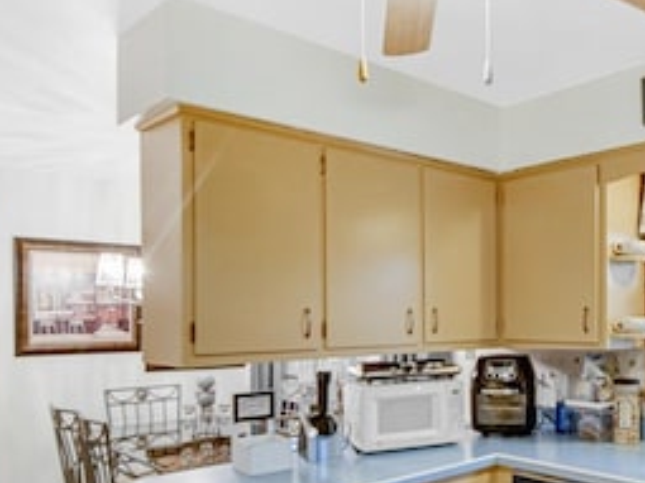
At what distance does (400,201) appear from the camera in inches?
112

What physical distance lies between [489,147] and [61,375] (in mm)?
3377

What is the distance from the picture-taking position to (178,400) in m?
5.10

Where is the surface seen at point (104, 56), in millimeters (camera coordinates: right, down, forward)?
(-780, -691, 3009)

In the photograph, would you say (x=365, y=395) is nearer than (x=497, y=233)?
Yes

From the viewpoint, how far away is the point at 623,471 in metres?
2.04

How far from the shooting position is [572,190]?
9.02 ft

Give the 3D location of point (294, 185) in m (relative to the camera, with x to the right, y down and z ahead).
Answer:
(-0.07, -0.19, 2.59)

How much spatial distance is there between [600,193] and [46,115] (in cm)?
273

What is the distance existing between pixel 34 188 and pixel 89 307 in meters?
0.84

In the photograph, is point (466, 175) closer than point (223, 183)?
No

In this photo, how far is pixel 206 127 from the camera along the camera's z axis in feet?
8.09

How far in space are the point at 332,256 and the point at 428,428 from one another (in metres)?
0.80

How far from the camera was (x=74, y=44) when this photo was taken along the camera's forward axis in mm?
2902

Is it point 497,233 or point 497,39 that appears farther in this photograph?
point 497,233

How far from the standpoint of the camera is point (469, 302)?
2.96 m

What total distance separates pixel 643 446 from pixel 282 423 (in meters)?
1.48

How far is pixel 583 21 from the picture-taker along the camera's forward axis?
7.53 feet

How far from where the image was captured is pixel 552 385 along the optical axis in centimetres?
296

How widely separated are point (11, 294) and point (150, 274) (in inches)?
105

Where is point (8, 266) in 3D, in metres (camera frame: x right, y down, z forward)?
(-1.90, 0.22, 4.92)
